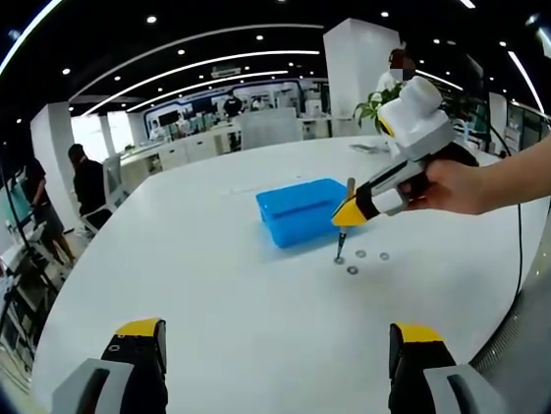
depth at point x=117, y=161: 145.5 cm
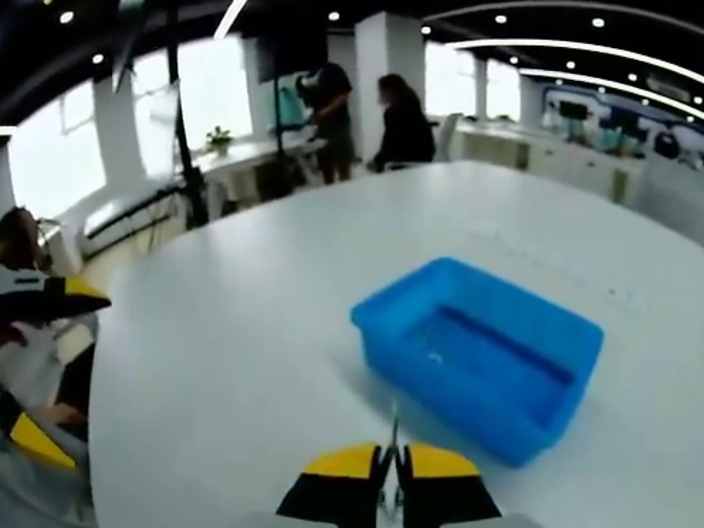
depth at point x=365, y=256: 41.9 cm
